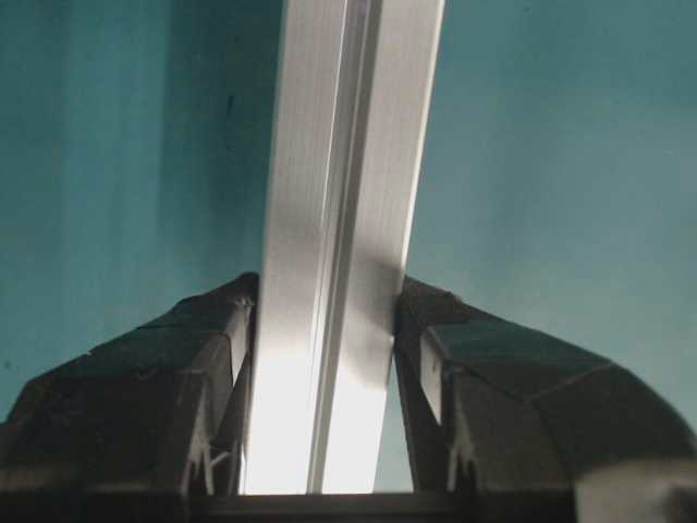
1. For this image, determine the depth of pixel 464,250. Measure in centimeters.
I'd estimate 26.3cm.
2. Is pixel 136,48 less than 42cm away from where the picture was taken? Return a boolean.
True
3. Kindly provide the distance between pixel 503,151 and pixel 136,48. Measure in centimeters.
approx 13.4cm
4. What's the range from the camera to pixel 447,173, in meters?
That's 0.253m.
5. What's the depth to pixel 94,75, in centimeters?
Roughly 23.8cm.
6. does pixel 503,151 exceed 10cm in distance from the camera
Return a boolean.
True
